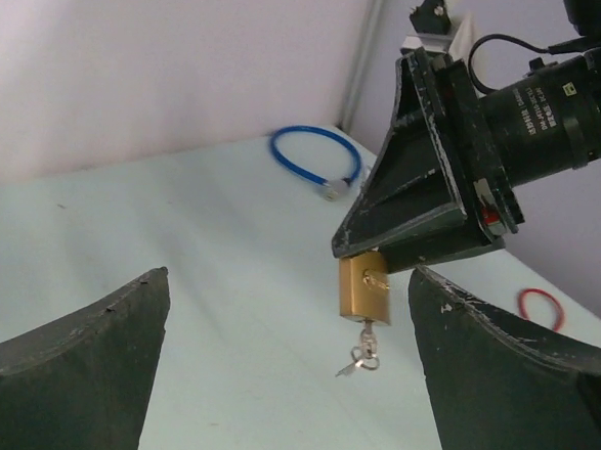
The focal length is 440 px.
the point at (x=374, y=82) distance from lens: 0.926 meters
the point at (x=227, y=323) to the point at (x=128, y=364) straight line: 0.405 meters
the point at (x=242, y=19) to the point at (x=293, y=365) straight line: 0.544 meters
the point at (x=261, y=103) depth estimate: 0.832 meters
d(the point at (x=261, y=103), the point at (x=533, y=351)): 0.802 meters
further back: the point at (x=227, y=323) or the point at (x=242, y=19): the point at (x=242, y=19)
distance camera to the point at (x=293, y=365): 0.483 meters
